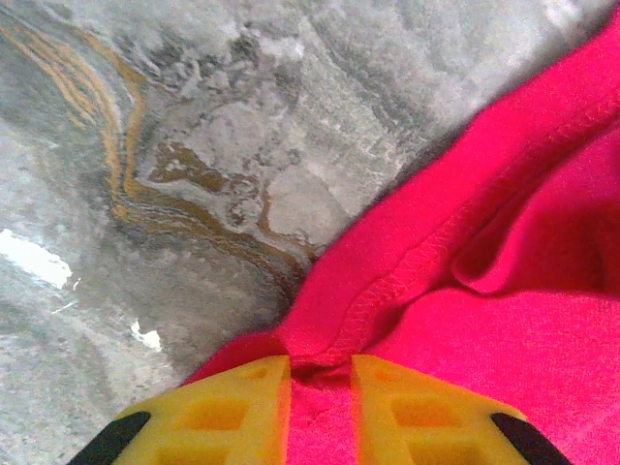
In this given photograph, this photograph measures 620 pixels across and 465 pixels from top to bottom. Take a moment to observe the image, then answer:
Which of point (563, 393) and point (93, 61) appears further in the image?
point (563, 393)

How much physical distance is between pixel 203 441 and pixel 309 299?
0.04 meters

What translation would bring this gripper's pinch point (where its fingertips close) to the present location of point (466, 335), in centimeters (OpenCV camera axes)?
(3.7, -0.9, 0.2)

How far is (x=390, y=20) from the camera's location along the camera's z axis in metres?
0.07

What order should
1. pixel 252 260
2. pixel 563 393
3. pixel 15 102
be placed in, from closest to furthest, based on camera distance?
pixel 15 102 → pixel 252 260 → pixel 563 393

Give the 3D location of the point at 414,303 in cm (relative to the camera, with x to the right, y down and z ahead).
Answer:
(2.3, 1.6, 8.8)

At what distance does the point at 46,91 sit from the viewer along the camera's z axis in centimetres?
6.1

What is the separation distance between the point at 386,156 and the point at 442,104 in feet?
0.05

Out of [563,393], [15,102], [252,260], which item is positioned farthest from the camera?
[563,393]

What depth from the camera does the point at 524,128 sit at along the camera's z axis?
3.19 inches

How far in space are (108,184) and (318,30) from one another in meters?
0.05

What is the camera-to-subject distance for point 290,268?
85 mm

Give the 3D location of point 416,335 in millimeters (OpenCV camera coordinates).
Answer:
(24, 25, 91)

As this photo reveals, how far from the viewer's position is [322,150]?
7.6cm

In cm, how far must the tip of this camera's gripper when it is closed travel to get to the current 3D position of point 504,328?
4.8

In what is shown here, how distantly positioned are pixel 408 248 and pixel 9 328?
8.3 centimetres

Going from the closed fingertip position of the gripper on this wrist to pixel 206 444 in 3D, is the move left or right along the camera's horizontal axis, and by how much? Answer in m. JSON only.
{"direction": "left", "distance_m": 0.018}

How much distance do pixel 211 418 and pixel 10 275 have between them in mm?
47

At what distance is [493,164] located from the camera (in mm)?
82

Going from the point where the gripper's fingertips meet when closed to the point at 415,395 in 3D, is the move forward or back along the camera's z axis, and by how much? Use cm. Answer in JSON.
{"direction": "back", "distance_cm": 2.3}

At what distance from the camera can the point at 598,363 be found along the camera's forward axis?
0.352ft

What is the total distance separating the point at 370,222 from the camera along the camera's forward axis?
8.2 cm

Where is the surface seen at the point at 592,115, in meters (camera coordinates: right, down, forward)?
(0.060, -0.026, 0.082)

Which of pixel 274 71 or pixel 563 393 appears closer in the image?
pixel 274 71

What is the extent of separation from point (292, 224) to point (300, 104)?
0.02 meters

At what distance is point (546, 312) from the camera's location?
0.10 meters
